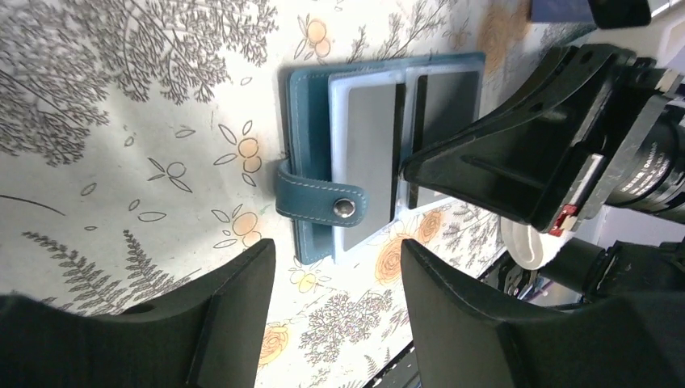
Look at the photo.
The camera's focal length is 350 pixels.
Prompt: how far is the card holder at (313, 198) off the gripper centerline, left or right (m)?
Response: Left 0.012 m

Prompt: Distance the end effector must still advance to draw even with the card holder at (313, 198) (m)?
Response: 0.022 m

